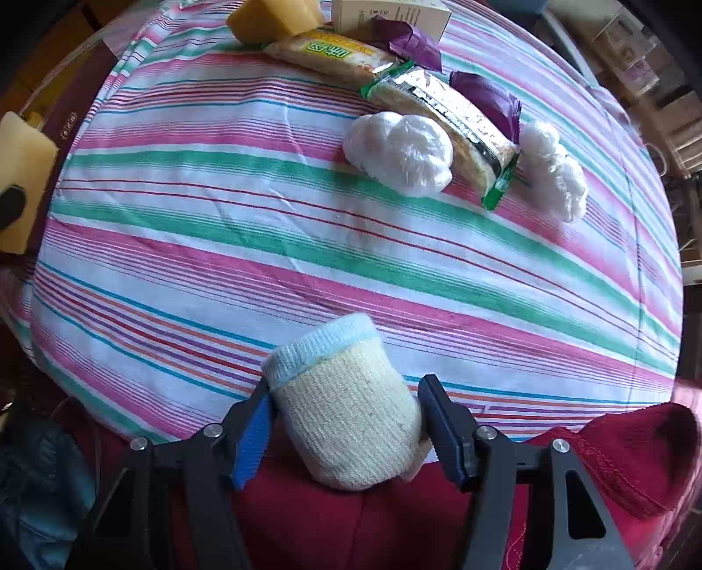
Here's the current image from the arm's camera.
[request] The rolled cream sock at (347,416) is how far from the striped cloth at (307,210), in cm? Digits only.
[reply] 10.6
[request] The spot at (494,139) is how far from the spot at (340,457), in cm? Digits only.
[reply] 19.6
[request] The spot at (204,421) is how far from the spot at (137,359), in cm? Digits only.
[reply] 5.7
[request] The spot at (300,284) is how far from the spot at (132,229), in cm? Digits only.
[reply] 12.2
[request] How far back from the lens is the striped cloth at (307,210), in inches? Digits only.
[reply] 5.5
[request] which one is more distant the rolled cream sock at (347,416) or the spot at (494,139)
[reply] spot at (494,139)
